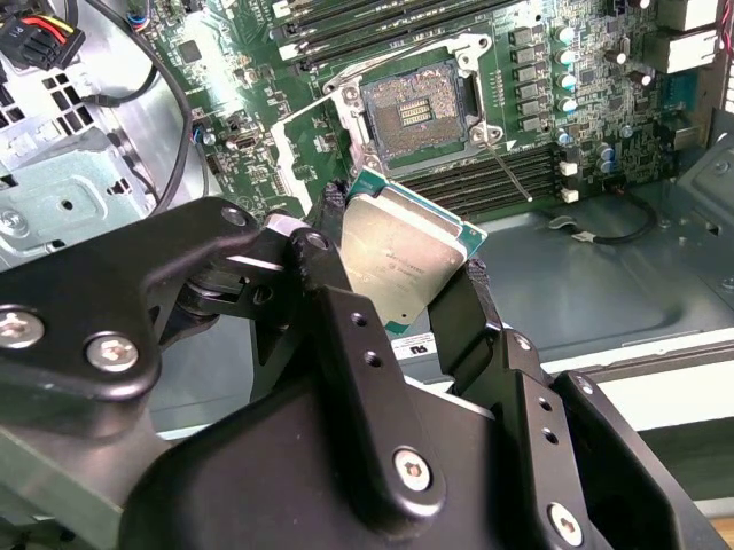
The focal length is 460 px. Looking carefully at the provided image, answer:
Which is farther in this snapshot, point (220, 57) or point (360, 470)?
point (220, 57)

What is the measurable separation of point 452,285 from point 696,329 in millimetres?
140

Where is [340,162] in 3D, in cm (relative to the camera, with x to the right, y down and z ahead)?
(-1.7, -7.5, 30.8)

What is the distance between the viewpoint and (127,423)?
63 mm

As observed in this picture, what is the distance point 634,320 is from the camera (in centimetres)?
22.6

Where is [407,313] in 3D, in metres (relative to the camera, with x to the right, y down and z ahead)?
(0.015, 0.014, 0.161)

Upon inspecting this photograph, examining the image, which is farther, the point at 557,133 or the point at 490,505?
the point at 557,133

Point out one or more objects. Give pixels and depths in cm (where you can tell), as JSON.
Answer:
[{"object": "thin locking lever", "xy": [507, 172]}, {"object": "cpu", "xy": [396, 261], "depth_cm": 15.0}]

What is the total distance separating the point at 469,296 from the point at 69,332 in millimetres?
105

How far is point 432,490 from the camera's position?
6.2 cm

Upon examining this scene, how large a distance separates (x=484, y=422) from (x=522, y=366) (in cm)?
2.4

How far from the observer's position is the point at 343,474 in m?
0.065

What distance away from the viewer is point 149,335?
69mm

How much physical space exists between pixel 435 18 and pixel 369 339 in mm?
236

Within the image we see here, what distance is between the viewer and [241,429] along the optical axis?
0.065m

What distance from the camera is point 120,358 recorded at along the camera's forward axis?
0.063 m

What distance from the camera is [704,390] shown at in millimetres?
204

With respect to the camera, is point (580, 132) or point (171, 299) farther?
point (580, 132)
